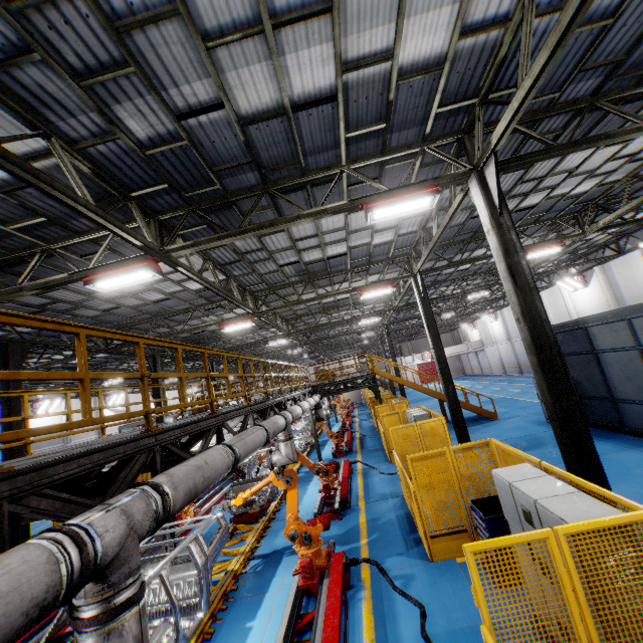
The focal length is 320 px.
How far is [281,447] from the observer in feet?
30.6

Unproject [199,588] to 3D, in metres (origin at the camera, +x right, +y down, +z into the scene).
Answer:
(-2.41, 5.26, 6.34)

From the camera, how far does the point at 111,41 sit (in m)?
4.18

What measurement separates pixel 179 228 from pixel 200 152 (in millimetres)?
2103

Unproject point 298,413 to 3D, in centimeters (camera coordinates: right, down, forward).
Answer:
(-79, 322, 1125)

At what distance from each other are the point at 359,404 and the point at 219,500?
3299 centimetres

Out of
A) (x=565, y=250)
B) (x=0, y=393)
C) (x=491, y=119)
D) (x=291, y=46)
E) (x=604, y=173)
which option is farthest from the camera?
(x=565, y=250)

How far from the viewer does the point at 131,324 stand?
15648 mm

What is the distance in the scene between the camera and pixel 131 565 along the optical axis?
2717 mm

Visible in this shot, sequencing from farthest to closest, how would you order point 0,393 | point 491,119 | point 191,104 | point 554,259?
1. point 554,259
2. point 491,119
3. point 0,393
4. point 191,104

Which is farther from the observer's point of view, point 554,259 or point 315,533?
point 554,259

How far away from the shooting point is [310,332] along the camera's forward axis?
3008 centimetres

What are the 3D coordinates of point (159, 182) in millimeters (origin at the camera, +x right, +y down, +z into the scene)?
(-3464, -2971, 6863)

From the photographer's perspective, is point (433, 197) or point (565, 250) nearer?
point (433, 197)

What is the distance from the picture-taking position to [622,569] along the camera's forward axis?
3.49 metres

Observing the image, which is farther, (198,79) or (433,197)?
(433,197)

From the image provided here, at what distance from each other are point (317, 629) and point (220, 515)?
11.4 feet

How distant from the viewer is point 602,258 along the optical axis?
21250mm

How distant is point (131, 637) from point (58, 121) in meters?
6.73

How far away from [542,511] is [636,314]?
32.6ft

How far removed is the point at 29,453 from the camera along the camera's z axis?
653 centimetres

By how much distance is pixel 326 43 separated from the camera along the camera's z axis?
4816 millimetres

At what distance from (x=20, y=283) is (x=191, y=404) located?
6200 millimetres
